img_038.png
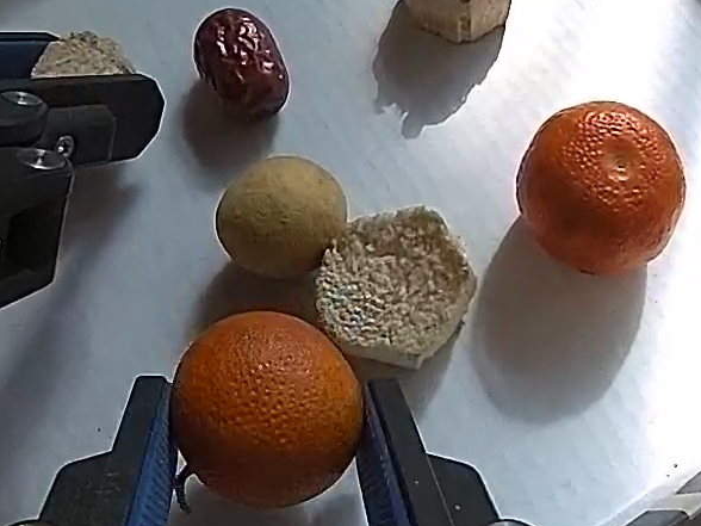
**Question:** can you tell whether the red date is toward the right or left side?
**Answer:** left

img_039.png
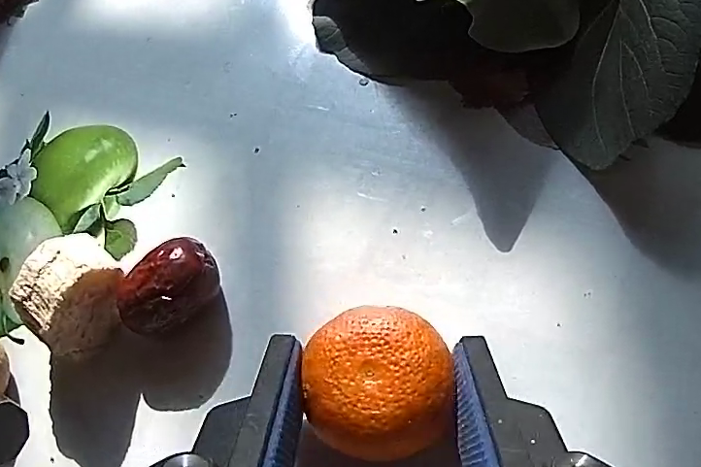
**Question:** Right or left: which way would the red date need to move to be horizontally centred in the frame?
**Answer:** right

